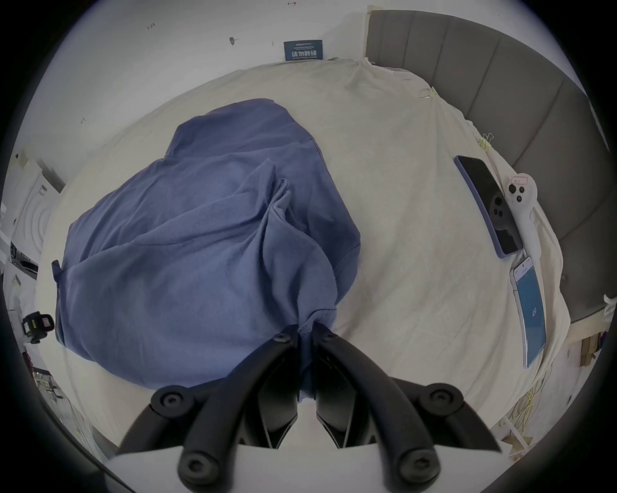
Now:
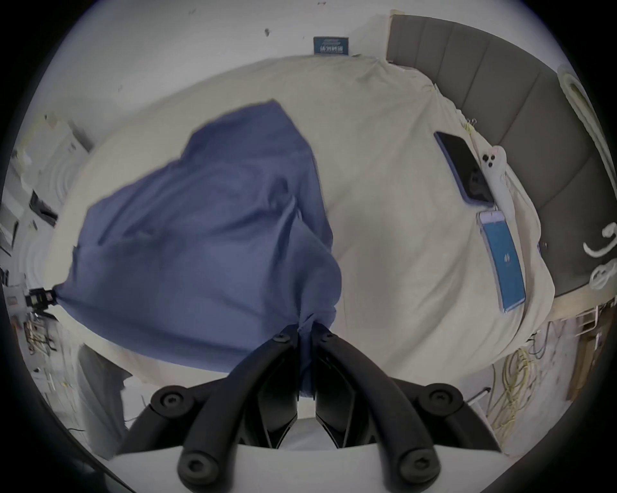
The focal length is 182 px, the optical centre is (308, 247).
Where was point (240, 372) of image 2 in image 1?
on the gripper
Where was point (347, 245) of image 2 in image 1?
hidden
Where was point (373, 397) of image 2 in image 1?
on the gripper
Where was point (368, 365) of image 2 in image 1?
on the gripper
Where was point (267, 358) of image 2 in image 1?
on the gripper
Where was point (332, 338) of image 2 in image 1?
on the gripper
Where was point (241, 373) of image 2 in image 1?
on the gripper
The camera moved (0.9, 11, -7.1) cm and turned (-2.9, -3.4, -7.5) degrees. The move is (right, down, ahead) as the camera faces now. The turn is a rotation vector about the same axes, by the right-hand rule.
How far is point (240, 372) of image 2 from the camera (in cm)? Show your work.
Same point in image 1: it moves with the camera, so can't triangulate
Depth: about 5.7 cm
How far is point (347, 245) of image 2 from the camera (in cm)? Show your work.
Same point in image 1: hidden, so can't triangulate
Depth: about 18.9 cm
